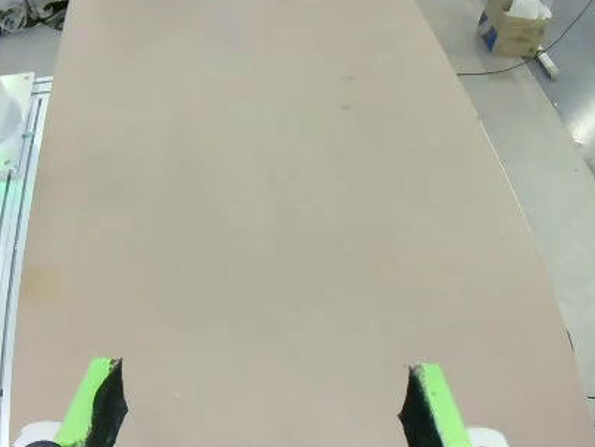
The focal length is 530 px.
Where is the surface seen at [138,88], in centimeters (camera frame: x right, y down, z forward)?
(-21.8, -18.8, 69.2)

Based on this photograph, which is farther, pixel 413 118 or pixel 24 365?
pixel 413 118

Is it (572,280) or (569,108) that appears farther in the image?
(569,108)

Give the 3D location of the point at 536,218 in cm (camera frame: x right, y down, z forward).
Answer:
(88.3, -1.5, 180.4)

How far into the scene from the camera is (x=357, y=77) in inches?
29.15

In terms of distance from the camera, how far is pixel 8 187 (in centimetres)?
74.9

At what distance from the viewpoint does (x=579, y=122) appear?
2.13 m

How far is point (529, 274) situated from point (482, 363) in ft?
0.44

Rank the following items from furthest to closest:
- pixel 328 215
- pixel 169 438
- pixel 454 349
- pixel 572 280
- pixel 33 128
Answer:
pixel 572 280, pixel 33 128, pixel 328 215, pixel 454 349, pixel 169 438

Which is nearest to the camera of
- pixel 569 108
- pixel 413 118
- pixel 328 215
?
pixel 328 215

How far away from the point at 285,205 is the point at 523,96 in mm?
1949

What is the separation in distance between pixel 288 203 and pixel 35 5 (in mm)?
2180

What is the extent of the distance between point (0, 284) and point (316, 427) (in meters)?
0.49

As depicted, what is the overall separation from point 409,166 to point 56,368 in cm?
47.4

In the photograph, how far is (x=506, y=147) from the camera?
6.492 ft

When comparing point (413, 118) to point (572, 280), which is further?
point (572, 280)

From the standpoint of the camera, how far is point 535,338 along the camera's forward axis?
1.771 ft

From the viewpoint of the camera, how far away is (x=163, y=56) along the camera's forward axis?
0.73 m

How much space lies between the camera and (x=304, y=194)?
2.027 feet

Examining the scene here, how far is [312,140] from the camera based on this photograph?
0.66m

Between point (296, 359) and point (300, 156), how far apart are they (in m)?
0.26

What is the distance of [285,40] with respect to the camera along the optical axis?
2.542 feet

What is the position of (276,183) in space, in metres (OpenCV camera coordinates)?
(-0.024, -0.048, 0.623)
